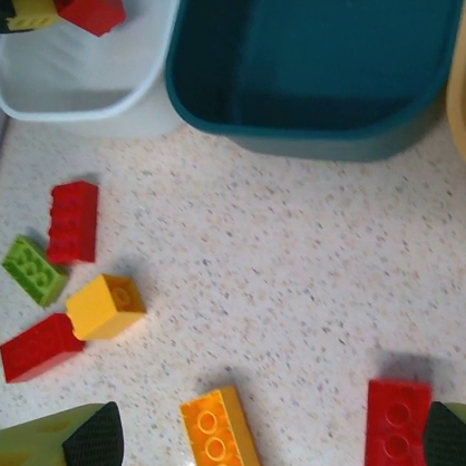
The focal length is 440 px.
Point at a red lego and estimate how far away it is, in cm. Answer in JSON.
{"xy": [49, 342], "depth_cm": 32.4}
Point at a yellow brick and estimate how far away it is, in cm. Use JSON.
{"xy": [106, 306], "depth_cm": 29.4}
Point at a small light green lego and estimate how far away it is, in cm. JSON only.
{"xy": [37, 275], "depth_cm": 35.4}
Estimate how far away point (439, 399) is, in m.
0.235
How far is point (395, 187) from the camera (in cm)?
26.1
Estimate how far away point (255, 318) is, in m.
0.284
